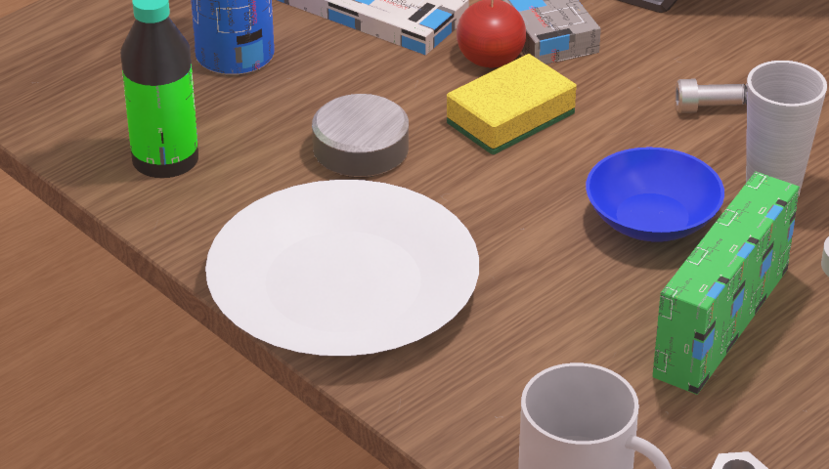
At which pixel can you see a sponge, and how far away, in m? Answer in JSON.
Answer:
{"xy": [510, 104], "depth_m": 1.882}

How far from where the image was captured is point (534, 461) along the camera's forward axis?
152.6cm

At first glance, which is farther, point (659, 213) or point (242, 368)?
point (242, 368)

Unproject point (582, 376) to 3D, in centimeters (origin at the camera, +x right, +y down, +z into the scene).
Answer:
(12.3, 10.5, 156.2)

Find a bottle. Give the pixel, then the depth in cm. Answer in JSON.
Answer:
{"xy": [158, 93], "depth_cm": 179.6}

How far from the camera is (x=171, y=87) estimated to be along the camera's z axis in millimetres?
1797

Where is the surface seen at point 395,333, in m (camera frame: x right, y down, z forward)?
(-0.015, 0.078, 1.677)

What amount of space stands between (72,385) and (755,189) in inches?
46.76

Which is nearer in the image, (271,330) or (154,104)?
(271,330)

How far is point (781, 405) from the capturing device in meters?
1.631

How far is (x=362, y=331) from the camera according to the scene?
5.546 feet

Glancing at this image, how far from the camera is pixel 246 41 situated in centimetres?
194.8

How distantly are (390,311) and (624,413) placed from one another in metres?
0.242

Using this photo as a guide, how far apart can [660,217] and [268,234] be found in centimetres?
33.3

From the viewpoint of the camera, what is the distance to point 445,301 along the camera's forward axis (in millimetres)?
1703

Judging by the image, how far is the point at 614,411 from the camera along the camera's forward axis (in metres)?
1.567

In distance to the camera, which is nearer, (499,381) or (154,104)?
(499,381)

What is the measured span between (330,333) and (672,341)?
272 mm

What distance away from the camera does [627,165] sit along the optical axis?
1829mm
